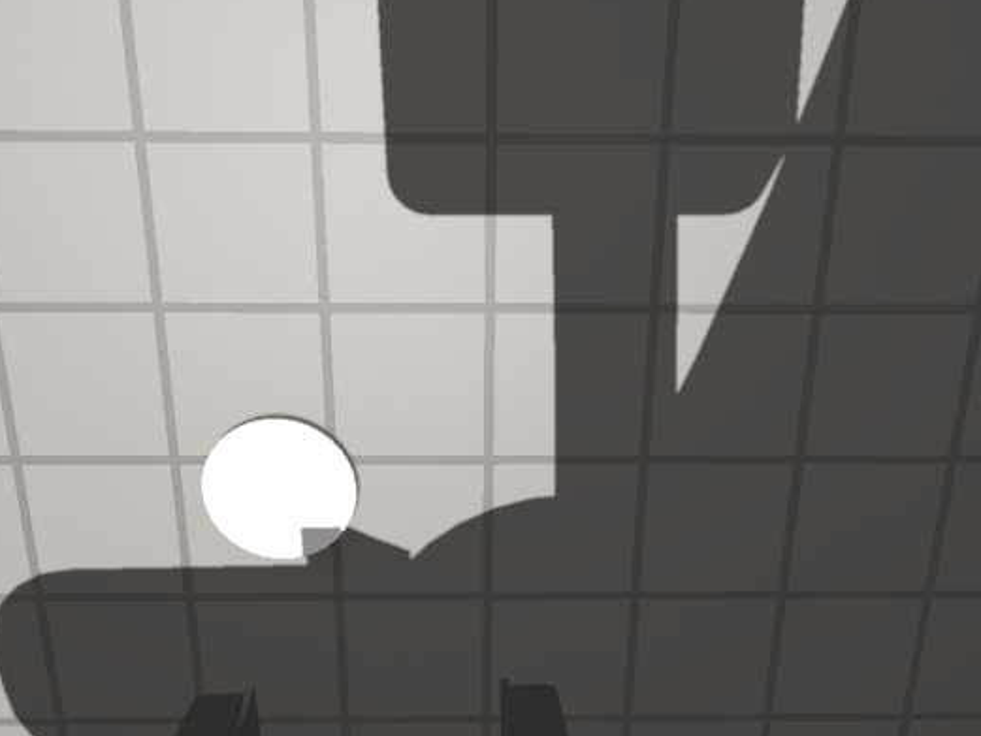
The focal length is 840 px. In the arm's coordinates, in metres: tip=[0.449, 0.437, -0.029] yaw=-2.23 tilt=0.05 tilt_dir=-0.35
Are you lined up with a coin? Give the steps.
Coin: at (279, 486)
Spot straight below the gripper: (407, 529)
Offset right in the picture ≈ -0.020 m
Offset up in the picture ≈ 0.009 m
Picture right, in the arm's axes = (cos(yaw), sin(yaw)) = (cos(-2.23), sin(-2.23)) = (-0.612, -0.790)
Picture up, in the arm's axes = (-sin(yaw), cos(yaw)) = (0.790, -0.612)
Move = offset right · picture right + offset up · picture up = -0.020 · (-0.612, -0.790) + 0.009 · (0.790, -0.612) = (0.019, 0.010) m
Target = tip + move = (0.449, 0.437) + (0.019, 0.010) = (0.468, 0.447) m
Length of the move = √(0.019² + 0.010²) = 0.021 m
Lined up (within 0.02 m)? 0.021 ≥ 0.02, so no
